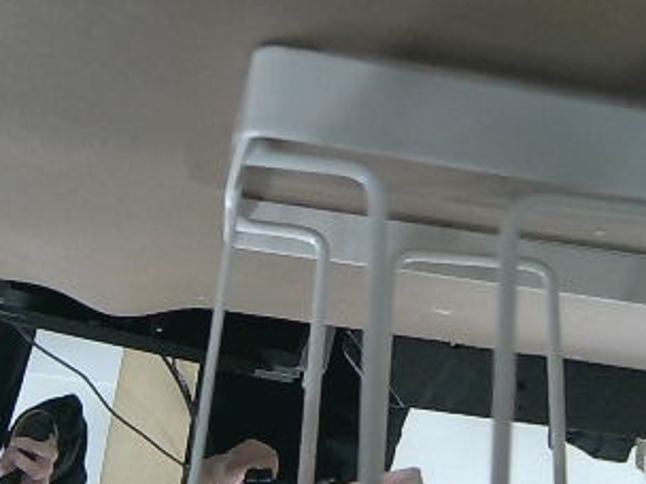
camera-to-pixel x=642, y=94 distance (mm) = 151
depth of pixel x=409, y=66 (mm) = 151
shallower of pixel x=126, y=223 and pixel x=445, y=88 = pixel x=445, y=88
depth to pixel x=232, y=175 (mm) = 183
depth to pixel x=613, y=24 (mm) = 127
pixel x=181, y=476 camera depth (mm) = 1213
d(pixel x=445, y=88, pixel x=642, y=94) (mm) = 31
